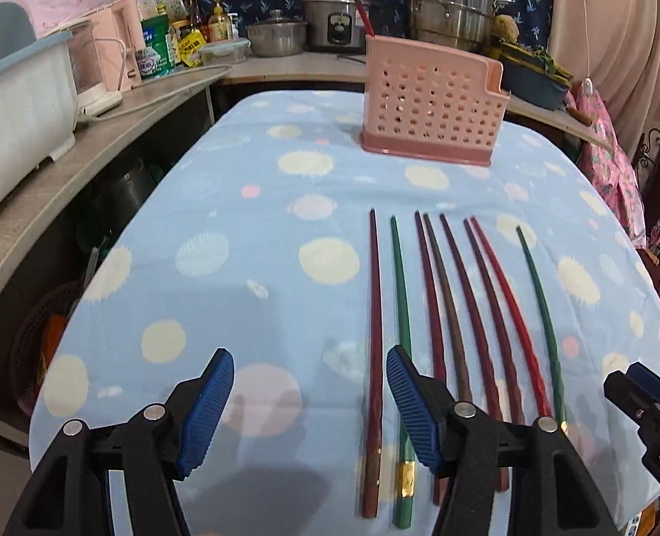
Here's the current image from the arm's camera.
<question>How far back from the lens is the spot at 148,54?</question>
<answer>54.6 cm</answer>
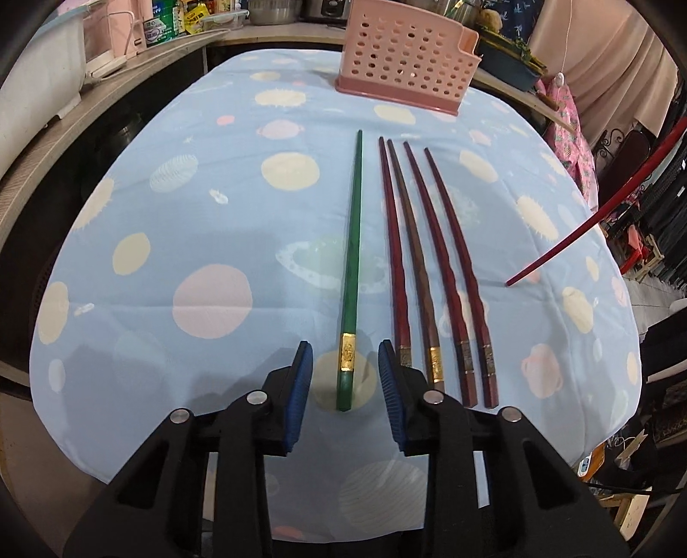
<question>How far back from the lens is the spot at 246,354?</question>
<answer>12.4 cm</answer>
